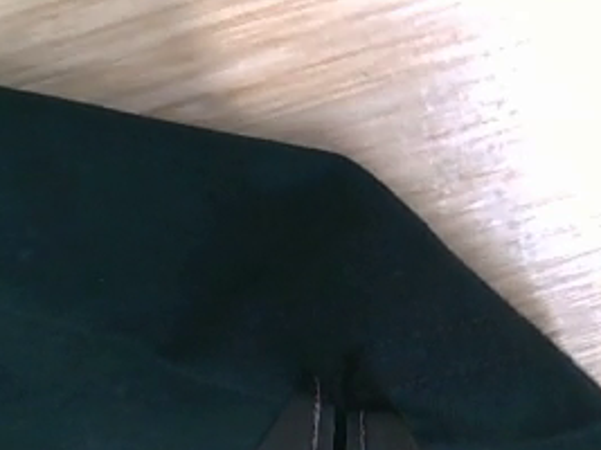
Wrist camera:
Estimate depth: the spot at pixel (566, 79).
=> ~161 mm
the camera and the spot at pixel (437, 160) less than 90 mm apart?
=> no
How far does the spot at pixel (244, 232) sit from the spot at pixel (262, 325)?
=> ~19 mm
